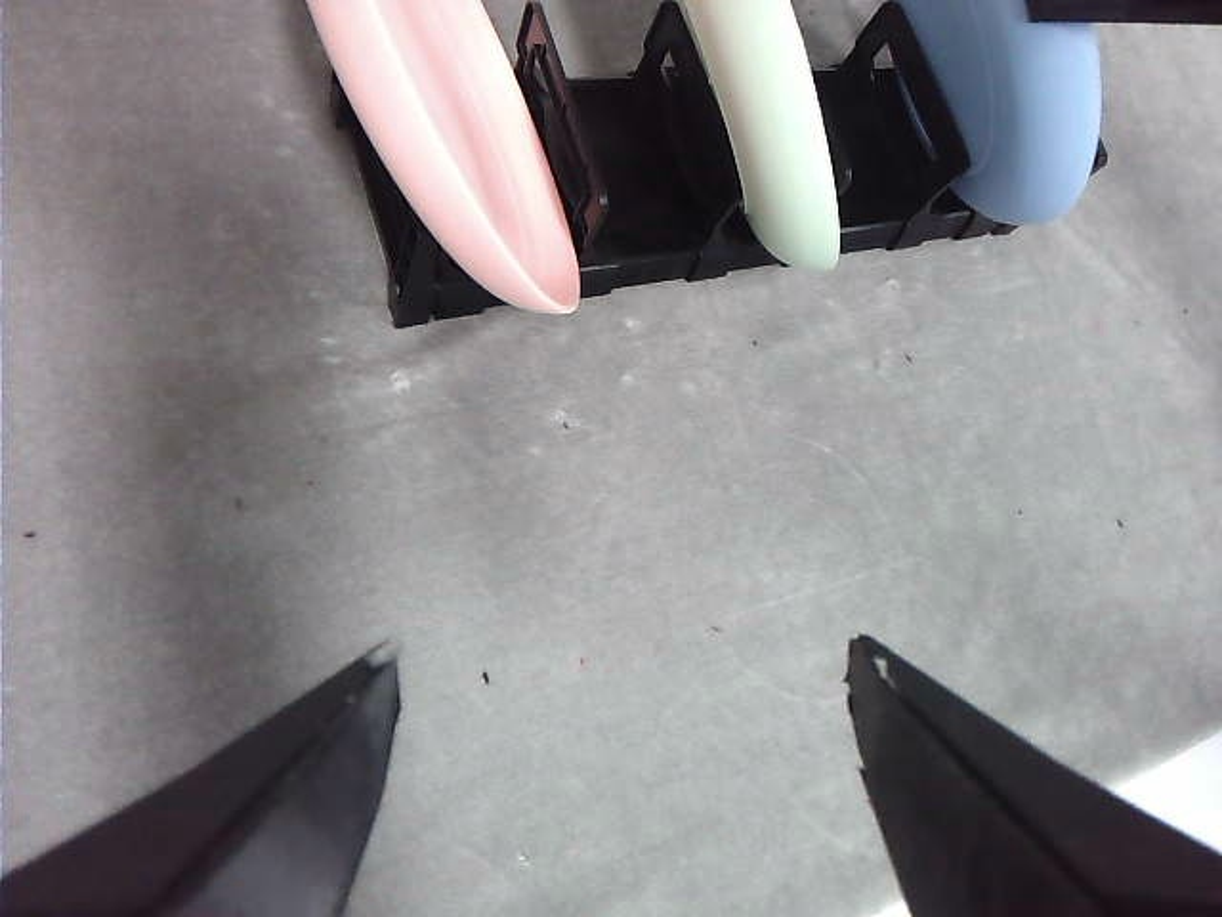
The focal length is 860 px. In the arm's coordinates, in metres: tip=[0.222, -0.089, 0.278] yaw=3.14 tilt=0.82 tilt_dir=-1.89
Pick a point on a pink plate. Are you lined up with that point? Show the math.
Pink plate: at (468, 186)
Spot straight below the gripper: (431, 779)
Error right in the picture: about -0.018 m (measured in the arm's xy plane; from this camera angle, the point appears right of the landing spot)
Error up in the picture: about 0.172 m
Picture right, in the arm's axes = (cos(yaw), sin(yaw)) = (cos(3.14), sin(3.14)) = (-1.000, 0.002)
Picture up, in the arm's axes = (-sin(yaw), cos(yaw)) = (-0.002, -1.000)
Move = error right * picture right + error up * picture up = -0.018 * (-1.000, 0.002) + 0.172 * (-0.002, -1.000) = (0.018, -0.172) m
Target = tip + move = (0.222, -0.089) + (0.018, -0.172) = (0.240, -0.261) m
Distance to move = sqrt(0.018^2 + (-0.172)^2) = 0.173 m
Lined up (within 0.02 m)? 0.173 >= 0.02, so no
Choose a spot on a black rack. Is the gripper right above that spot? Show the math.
Black rack: at (638, 144)
Spot straight below the gripper: (431, 779)
Error right in the picture: about 0.080 m
Error up in the picture: about 0.319 m
Picture right, in the arm's axes = (cos(yaw), sin(yaw)) = (cos(3.14), sin(3.14)) = (-1.000, 0.002)
Picture up, in the arm's axes = (-sin(yaw), cos(yaw)) = (-0.002, -1.000)
Move = error right * picture right + error up * picture up = 0.080 * (-1.000, 0.002) + 0.319 * (-0.002, -1.000) = (-0.081, -0.319) m
Target = tip + move = (0.222, -0.089) + (-0.081, -0.319) = (0.141, -0.408) m
Distance to move = sqrt((-0.081)^2 + (-0.319)^2) = 0.329 m
Lined up (within 0.02 m)? 0.329 >= 0.02, so no
